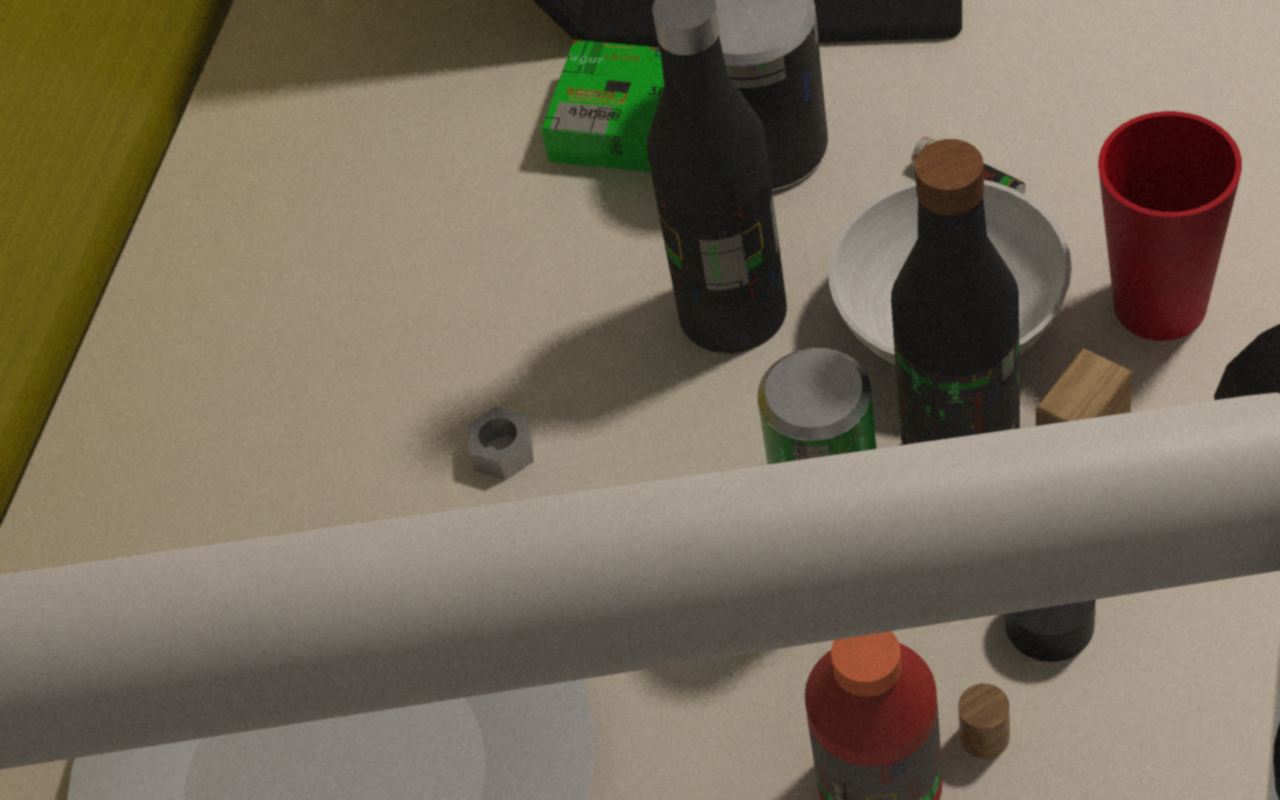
Q1. Next, the distance between the bottle @ <874, 722> and the box @ <604, 106>. I need it in m. Reply in plain English.
A1. Measured in 3D, the distance from the bottle @ <874, 722> to the box @ <604, 106> is 0.472 metres.

Q2. Depth of the bottle @ <874, 722> from the viewer, in m? Reply in plain English.
A2. The z-distance from the camera to the bottle @ <874, 722> is 1.052 metres.

Q3. Farther one, the cup @ <1166, 245> or the surface at <628, 174>? Reply in plain English.
A3. In this photo, of the cup @ <1166, 245> and the surface at <628, 174>, the more distant one is the surface at <628, 174>.

Q4. Relative to the surface at <694, 546>, how far back does the box @ <604, 106> sit, in m? Reply in plain English.
A4. The additional distance from the camera to the box @ <604, 106>, beyond the surface at <694, 546>, is 0.679 metres.

Q5. Checking: how far is the surface at <1031, 277> from my camera right now, in m? Reply in plain English.
A5. The camera depth at the surface at <1031, 277> is 1.292 metres.

